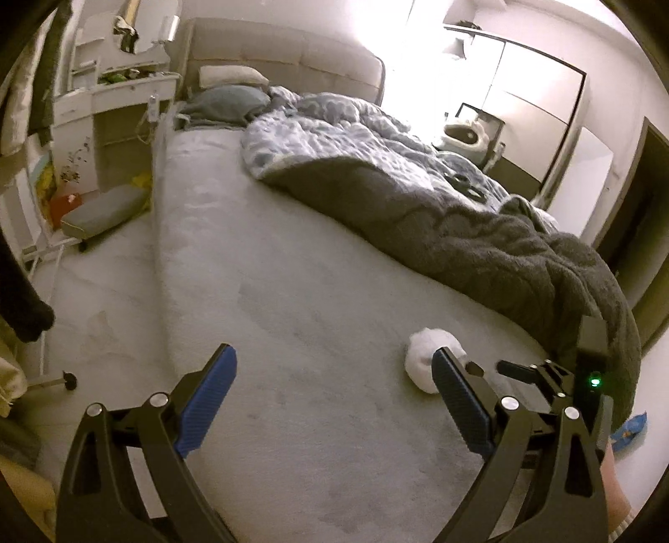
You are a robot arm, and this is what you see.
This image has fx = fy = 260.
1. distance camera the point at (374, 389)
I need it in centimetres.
About 22.2 centimetres.
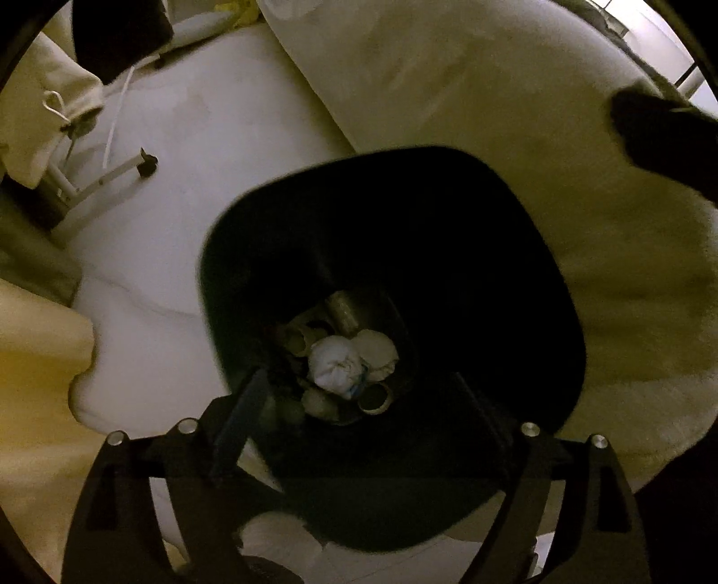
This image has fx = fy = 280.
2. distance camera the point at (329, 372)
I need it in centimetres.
About 32.8 centimetres.
